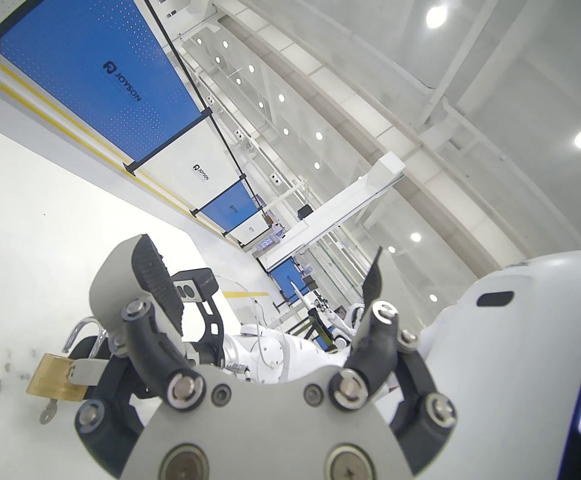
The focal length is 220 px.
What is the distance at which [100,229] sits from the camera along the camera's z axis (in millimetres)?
427

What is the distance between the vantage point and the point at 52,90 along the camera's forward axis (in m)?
1.421

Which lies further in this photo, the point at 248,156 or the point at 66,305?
the point at 248,156

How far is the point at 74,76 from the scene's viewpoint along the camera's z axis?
4.718ft

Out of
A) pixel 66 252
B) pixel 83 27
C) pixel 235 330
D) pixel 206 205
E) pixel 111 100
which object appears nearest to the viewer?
pixel 66 252

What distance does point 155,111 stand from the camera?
6.642ft

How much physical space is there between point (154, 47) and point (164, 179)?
1475 mm

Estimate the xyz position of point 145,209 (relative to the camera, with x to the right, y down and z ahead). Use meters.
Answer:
(-1.287, -0.334, 2.128)

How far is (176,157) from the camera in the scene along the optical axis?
2.612 meters

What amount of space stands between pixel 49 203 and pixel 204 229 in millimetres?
3383

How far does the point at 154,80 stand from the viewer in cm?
179.8

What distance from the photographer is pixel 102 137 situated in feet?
6.339

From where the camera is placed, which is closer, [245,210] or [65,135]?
[65,135]

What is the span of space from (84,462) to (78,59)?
228.0cm

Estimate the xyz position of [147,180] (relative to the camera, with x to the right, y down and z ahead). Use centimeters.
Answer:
(-155.5, -75.8, 260.0)

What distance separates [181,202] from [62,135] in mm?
1864

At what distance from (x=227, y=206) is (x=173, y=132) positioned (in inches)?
75.77

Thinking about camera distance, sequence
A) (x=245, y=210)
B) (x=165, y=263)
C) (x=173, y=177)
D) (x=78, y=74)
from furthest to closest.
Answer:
(x=245, y=210) → (x=173, y=177) → (x=78, y=74) → (x=165, y=263)

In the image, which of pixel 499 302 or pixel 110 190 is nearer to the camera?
pixel 499 302

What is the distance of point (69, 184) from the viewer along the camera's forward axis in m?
0.410

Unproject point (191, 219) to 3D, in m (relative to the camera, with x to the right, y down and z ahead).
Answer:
(-1.298, -0.366, 3.358)

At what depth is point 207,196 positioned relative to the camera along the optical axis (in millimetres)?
3589

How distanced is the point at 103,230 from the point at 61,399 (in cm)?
32.6
